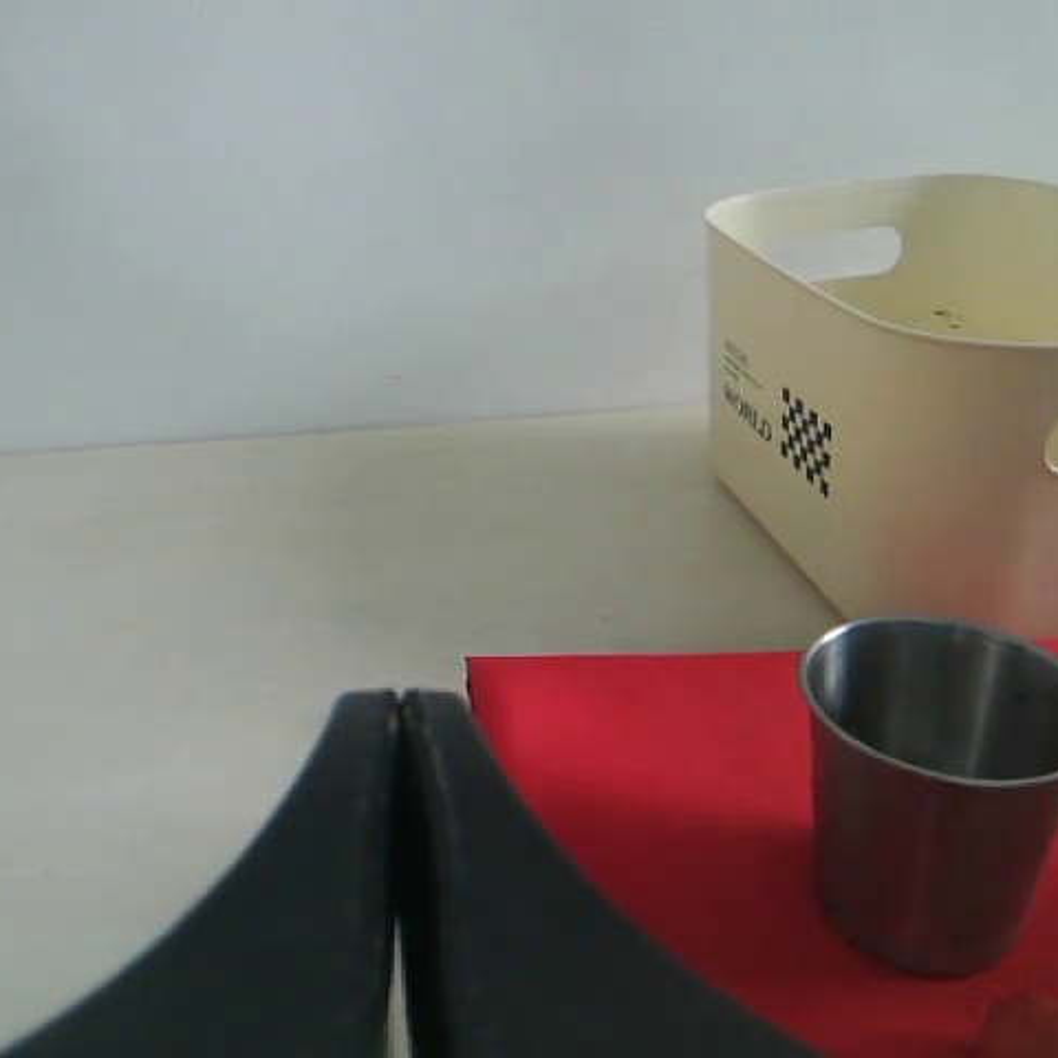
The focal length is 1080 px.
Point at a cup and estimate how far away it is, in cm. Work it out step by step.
Pixel: (953, 781)
Edges: (953, 622), (953, 977)
Size in pixels = 977 - 622 = 355 px
Actual size ~ 9.9 cm
Depth = focal length * actual size / size in pixels = 1080 * 9.9 / 355 = 30.1 cm
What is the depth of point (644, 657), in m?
0.424
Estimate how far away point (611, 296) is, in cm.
64.6
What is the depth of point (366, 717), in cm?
10.8
